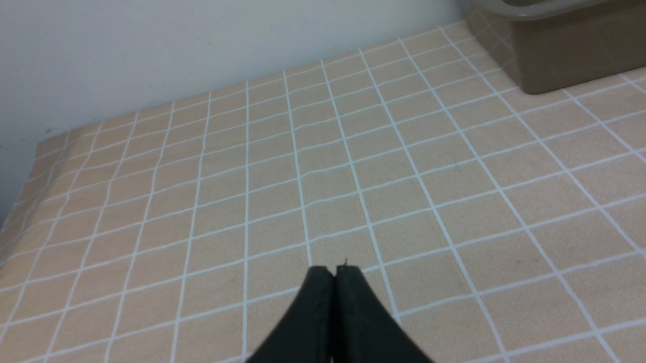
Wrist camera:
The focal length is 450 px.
Q: Range to the spot at pixel (225,236)? Give it in millimeters.
A: 364 mm
Q: distance from camera to the spot at pixel (492,212)? Give it in millimeters.
A: 313 mm
Q: Report the depth value at the spot at pixel (372,242). Give it in millimeters.
A: 320 mm
Q: depth from camera for the spot at pixel (589,102)
Give it in millimeters.
A: 373 mm
Q: Where along the depth axis is the spot at pixel (122,49), counting from the camera? Give it in millimeters.
A: 535 mm
Q: Estimate the real-world distance between the spot at pixel (225,236) and the spot at pixel (593,345). Give it in millimeters.
A: 256 mm
